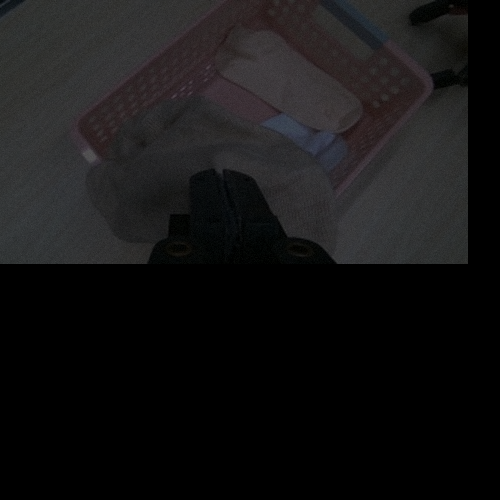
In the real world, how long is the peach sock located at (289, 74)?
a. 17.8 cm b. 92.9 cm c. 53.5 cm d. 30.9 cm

a

